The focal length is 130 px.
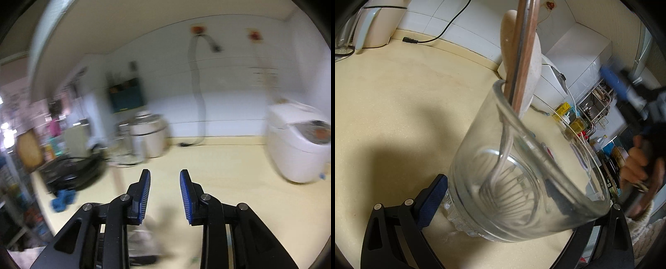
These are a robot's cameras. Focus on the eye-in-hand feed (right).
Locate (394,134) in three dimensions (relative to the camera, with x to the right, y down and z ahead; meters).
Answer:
(-0.117, -0.005, 0.111)

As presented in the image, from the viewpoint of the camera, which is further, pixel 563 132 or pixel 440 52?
pixel 563 132

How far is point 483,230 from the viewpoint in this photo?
9.4 cm

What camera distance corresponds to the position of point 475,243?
9.3 centimetres

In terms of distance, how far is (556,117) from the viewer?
0.709 m

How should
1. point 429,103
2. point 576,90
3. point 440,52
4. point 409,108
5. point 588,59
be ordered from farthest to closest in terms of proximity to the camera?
point 576,90
point 588,59
point 440,52
point 429,103
point 409,108

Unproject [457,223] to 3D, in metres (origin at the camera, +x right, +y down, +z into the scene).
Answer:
(-0.038, 0.078, 0.097)

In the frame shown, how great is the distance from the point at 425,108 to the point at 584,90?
94.2cm

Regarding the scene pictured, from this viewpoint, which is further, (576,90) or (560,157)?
(576,90)

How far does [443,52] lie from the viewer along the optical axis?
379 mm

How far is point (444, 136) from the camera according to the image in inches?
6.26

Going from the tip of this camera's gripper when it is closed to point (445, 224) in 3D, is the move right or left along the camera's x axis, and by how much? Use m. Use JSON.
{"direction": "left", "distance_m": 0.048}

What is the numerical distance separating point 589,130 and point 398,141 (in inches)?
40.96

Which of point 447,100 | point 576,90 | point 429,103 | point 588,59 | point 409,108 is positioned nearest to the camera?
point 409,108

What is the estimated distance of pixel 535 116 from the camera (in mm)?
468

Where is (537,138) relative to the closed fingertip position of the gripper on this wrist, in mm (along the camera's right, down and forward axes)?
(114, -40, 215)

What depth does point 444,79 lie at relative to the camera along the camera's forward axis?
25.1 centimetres

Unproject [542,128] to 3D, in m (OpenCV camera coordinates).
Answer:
(0.157, -0.039, 0.426)

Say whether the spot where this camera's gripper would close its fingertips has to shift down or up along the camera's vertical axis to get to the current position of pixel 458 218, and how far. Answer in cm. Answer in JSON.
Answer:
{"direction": "down", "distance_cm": 3.9}

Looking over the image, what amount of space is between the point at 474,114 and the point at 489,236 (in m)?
0.200

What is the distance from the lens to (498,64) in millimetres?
604

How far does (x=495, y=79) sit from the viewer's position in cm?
50.1

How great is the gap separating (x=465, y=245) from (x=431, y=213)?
5.3 centimetres

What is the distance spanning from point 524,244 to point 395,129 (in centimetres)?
21.4

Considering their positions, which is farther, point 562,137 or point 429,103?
point 562,137

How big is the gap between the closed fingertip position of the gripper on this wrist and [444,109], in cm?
13.6

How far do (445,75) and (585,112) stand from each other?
960 millimetres
